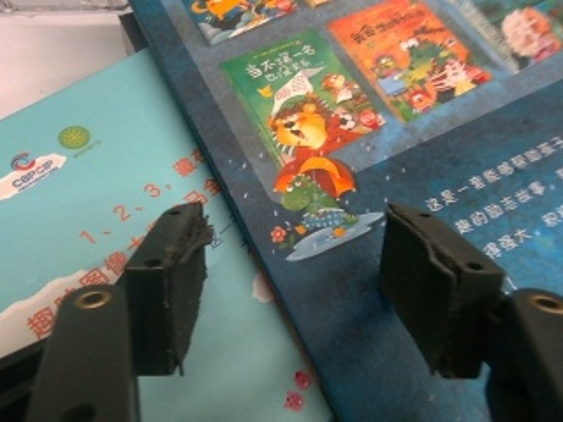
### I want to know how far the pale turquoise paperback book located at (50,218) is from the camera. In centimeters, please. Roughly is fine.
11

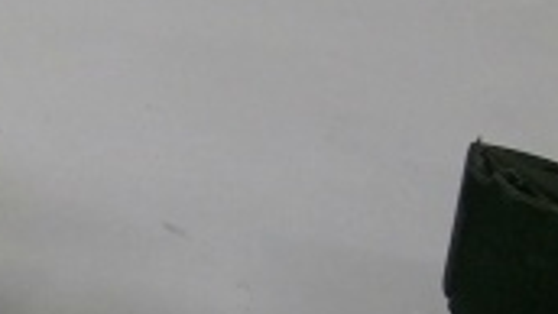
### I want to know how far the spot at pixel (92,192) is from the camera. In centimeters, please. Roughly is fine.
16

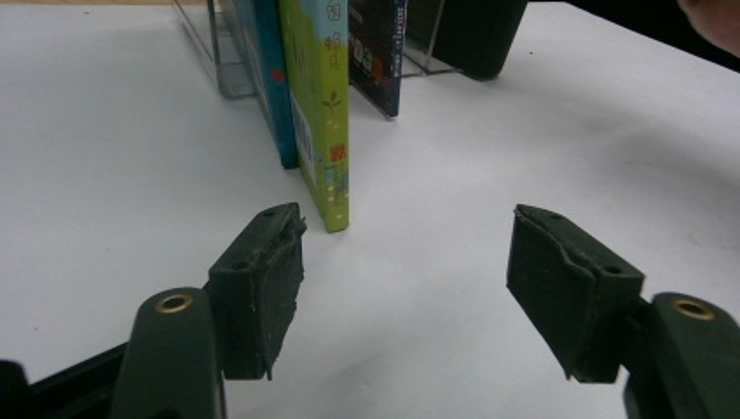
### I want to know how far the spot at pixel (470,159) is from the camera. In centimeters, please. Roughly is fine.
23

